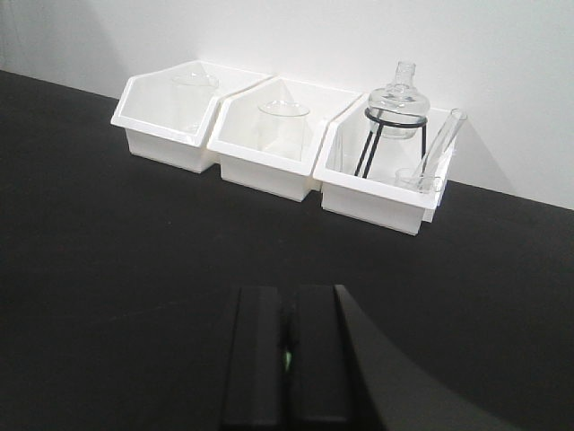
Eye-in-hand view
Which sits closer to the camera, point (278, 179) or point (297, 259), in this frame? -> point (297, 259)
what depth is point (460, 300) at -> Roughly 46.2 centimeters.
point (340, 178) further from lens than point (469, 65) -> no
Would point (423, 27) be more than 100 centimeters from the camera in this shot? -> no
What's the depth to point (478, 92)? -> The depth is 66.0 centimeters.
